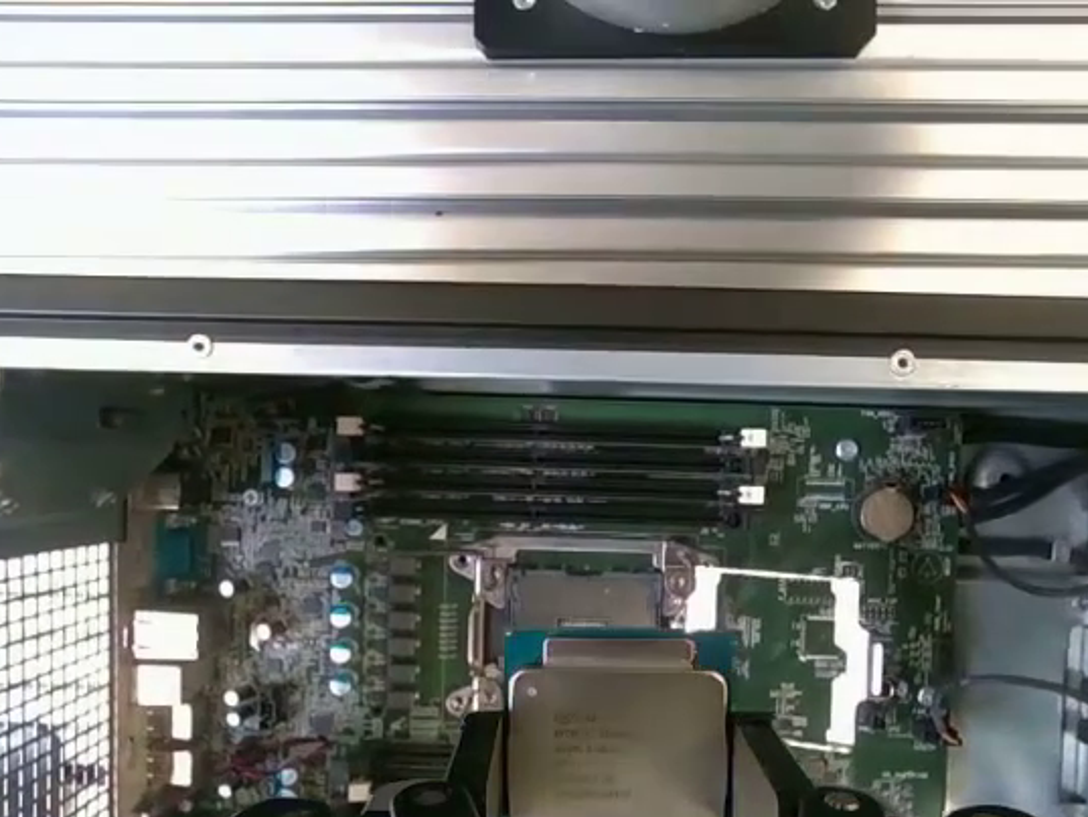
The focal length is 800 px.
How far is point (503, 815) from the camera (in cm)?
15.8
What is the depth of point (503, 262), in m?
0.15
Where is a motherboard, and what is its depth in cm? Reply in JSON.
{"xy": [383, 528], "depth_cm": 31.0}
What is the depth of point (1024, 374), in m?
0.15
